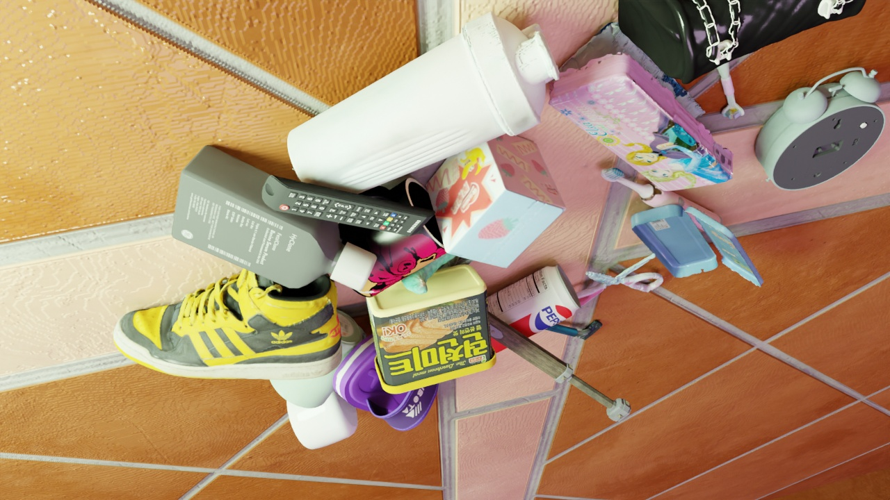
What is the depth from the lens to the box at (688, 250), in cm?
78.4
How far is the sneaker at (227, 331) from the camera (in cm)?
65.9
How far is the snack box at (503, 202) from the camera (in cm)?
61.0
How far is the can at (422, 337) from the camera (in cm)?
69.7
